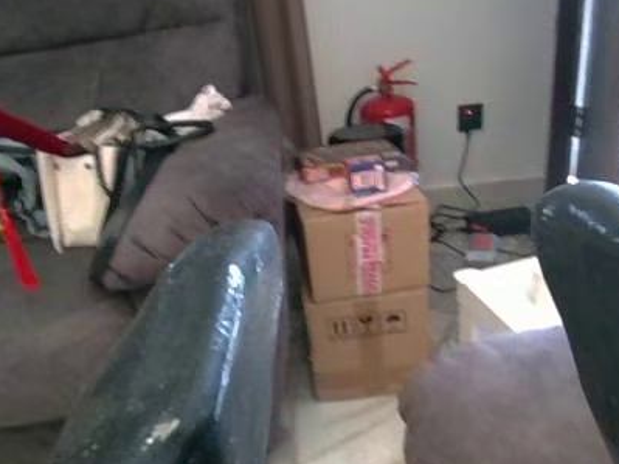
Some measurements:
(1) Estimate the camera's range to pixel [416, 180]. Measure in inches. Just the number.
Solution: 45
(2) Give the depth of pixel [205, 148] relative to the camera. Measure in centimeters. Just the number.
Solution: 99
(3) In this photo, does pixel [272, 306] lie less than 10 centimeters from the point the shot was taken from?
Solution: Yes.
